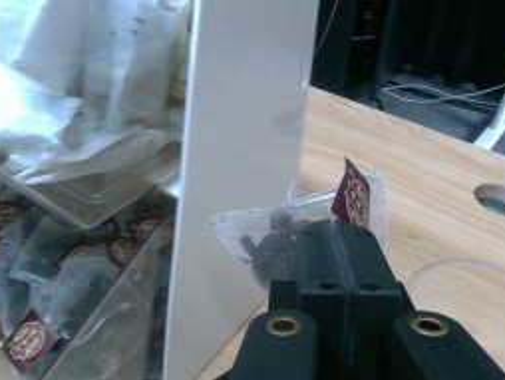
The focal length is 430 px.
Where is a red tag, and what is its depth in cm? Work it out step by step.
Location: (32, 341)
Edge pixels: (10, 360), (44, 326)
Span in pixels = sqrt((44 - 10)^2 + (360 - 326)^2) = 48 px
Actual span ≈ 1.8 cm
Depth = focal length * actual span / span in pixels = 430 * 1.8 / 48 = 16.1 cm
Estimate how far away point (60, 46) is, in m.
0.126
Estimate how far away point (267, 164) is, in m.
0.215
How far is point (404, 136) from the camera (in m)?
0.479
